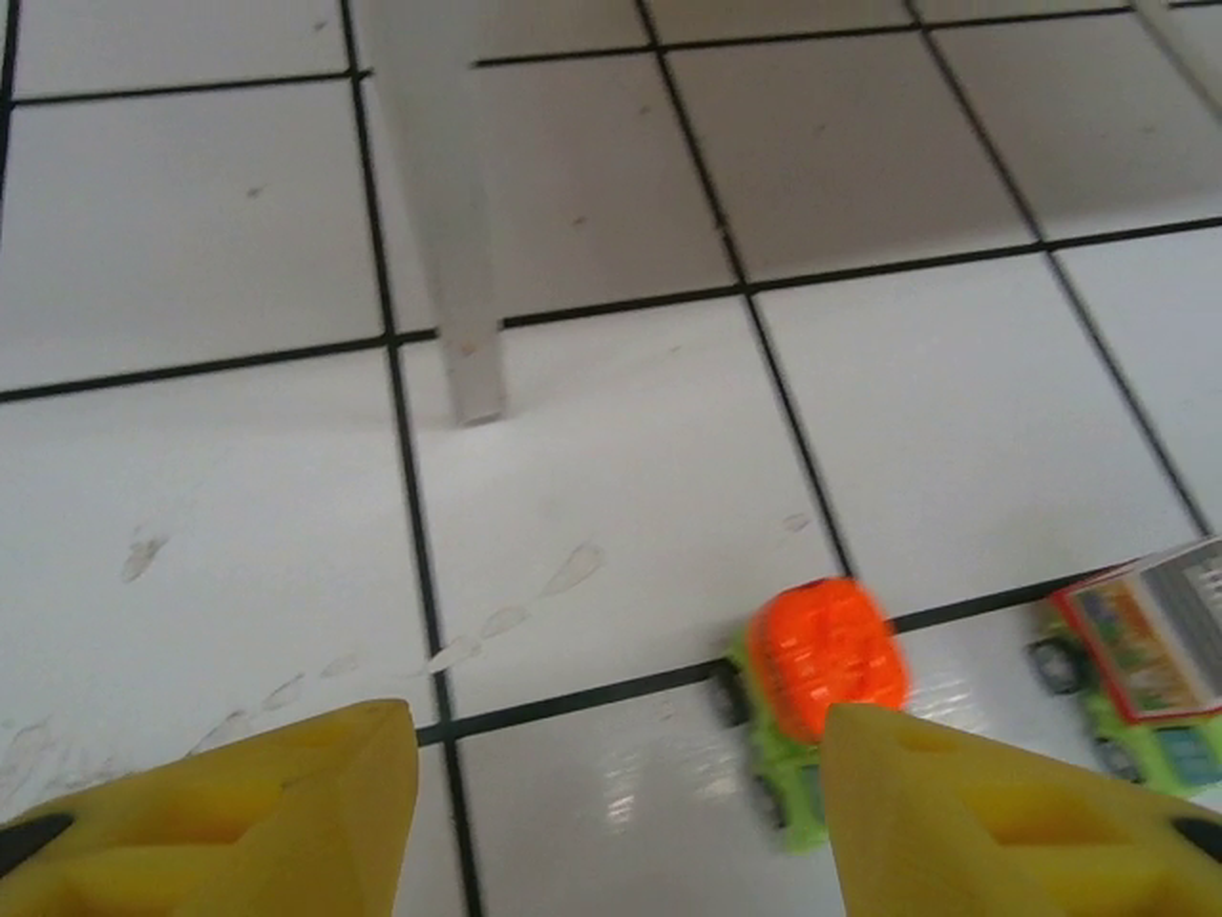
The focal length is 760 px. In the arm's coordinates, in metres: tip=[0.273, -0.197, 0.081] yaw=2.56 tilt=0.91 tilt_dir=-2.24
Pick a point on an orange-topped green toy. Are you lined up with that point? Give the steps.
Orange-topped green toy: pixel (821, 648)
Spot straight below the gripper: (575, 771)
Error right in the image ~ 0.043 m
Error up in the image ~ 0.020 m
Image right, in the arm's axes = (cos(yaw), sin(yaw)) = (cos(2.56), sin(2.56)) = (-0.836, 0.549)
Image up, in the arm's axes = (-sin(yaw), cos(yaw)) = (-0.549, -0.836)
Move = error right * image right + error up * image up = 0.043 * (-0.836, 0.549) + 0.020 * (-0.549, -0.836) = (-0.047, 0.007) m
Goal = tip + move = (0.273, -0.197) + (-0.047, 0.007) = (0.226, -0.190) m
Distance to move = sqrt((-0.047)**2 + 0.007**2) = 0.048 m
Lined up (within 0.02 m)? 0.048 >= 0.02, so no
